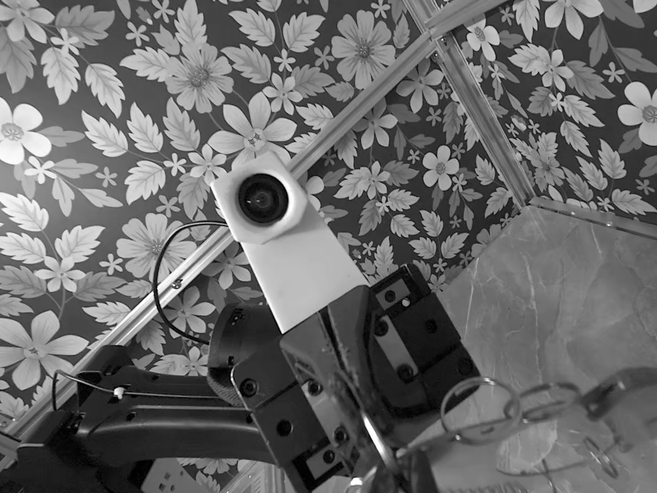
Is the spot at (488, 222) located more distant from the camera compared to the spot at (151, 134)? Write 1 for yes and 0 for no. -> 1
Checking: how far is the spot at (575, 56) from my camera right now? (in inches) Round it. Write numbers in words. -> seventeen inches
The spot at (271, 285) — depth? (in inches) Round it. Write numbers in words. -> seven inches
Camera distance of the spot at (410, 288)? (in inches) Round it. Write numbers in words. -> seven inches
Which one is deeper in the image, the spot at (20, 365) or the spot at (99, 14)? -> the spot at (20, 365)
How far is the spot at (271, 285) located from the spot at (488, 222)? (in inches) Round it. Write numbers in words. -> thirty inches
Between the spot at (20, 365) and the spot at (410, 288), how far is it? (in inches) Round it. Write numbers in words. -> thirty-two inches
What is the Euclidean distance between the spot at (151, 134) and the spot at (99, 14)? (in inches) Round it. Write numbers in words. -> six inches
